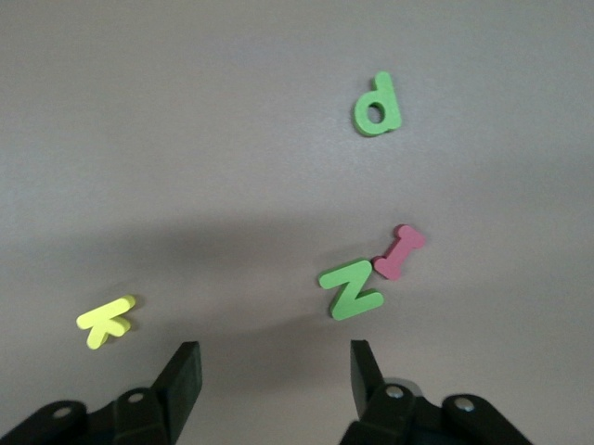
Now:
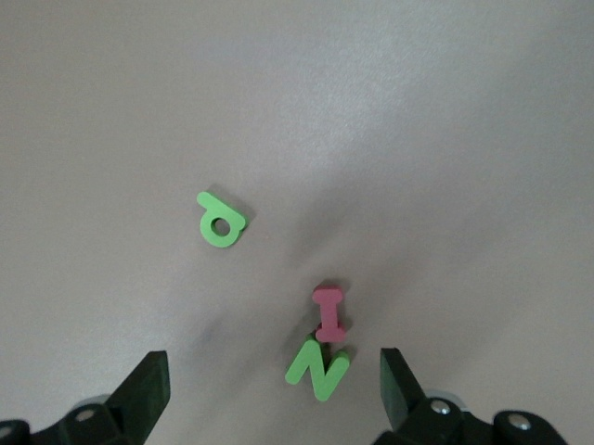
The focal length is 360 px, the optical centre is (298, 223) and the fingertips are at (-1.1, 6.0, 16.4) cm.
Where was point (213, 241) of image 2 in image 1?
[360, 119]
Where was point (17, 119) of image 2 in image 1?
out of view
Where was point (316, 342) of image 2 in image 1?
[371, 267]
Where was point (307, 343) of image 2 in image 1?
[363, 263]
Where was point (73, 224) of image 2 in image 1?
out of view
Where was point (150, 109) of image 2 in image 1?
out of view
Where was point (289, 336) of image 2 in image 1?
[346, 246]
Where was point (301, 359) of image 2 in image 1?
[347, 272]
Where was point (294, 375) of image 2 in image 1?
[329, 281]
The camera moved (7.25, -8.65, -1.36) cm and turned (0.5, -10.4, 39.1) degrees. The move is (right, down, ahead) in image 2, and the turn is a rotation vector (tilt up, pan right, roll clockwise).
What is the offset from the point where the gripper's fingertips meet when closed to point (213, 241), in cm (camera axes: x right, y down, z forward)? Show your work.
Same point in image 1: (360, 119)
Lens distortion: small
Corrected for the turn = (360, 119) rotated by (-0.5, 10.4, -39.1) degrees = (342, 81)
Disparity in y = 81 - 241 = -160 px
Pixels from centre = 81 - 223 = -142 px
Depth = (focal length × move down - pixels from centre × move ahead) / disparity = (360 × (-8.65) - (-142) × (-1.36)) / (-160) = (-3114 - 193.12) / (-160) = -3307.12 / (-160) = 20.7 cm
Right of the camera = (x - centre x) × depth / focal length = (213 - 298) × 20.7 / 360 = -4.9 cm
Down from the camera = (y - centre y) × depth / focal length = (241 - 223) × 20.7 / 360 = 1.0 cm
From the fingertips = (right, down, depth) - fingertips = (-4.9, 1.0, 20.7) - (-1.1, 6.0, 16.4) = (-3.8, -5.0, 4.3) cm
If I closed now, would that point be between the fingertips? no
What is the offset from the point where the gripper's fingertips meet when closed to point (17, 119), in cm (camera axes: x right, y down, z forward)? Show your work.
Same point in image 1: out of view, so can't triangulate
Estimated depth ≈ 21.7 cm
Right of the camera ≈ -17.2 cm
Down from the camera ≈ -6.4 cm
From the fingertips = (right, down, depth) - fingertips = (-17.2, -6.4, 21.7) - (-1.1, 6.0, 16.4) = (-16.1, -12.4, 5.3) cm
If I closed now, would that point be between the fingertips? no
